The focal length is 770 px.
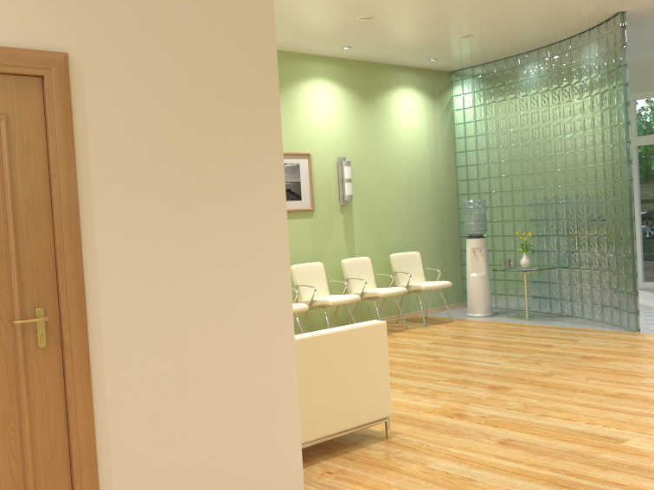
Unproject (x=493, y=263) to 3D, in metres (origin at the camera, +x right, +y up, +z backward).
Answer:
(2.28, -0.25, -10.42)

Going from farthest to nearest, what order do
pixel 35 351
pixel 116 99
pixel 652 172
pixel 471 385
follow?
pixel 652 172, pixel 471 385, pixel 116 99, pixel 35 351

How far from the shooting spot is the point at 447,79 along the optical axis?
35.3 feet

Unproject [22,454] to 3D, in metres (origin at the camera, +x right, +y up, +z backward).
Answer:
(-1.15, -0.79, -2.96)

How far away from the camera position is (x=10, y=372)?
9.65 feet

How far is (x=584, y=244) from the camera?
29.3 feet

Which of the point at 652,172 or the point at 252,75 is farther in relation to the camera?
the point at 652,172

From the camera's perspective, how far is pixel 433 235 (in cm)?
1053

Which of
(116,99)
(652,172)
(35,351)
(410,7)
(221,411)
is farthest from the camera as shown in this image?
(652,172)

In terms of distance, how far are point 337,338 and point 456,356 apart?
10.00ft

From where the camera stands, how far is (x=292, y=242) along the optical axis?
29.4 feet

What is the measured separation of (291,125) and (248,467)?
5.88 metres

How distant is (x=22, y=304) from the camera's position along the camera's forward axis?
2971 mm

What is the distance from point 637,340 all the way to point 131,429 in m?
5.77

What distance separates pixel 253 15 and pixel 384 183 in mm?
6375

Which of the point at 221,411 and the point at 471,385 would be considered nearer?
the point at 221,411

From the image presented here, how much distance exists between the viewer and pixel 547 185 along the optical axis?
951 cm

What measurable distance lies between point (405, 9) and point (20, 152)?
513cm

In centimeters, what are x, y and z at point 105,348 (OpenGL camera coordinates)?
(-90, -42, -317)

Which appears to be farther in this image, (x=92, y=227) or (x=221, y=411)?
(x=221, y=411)

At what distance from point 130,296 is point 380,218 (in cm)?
682

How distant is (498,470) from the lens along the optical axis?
4088 millimetres

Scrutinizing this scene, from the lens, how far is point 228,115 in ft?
11.7
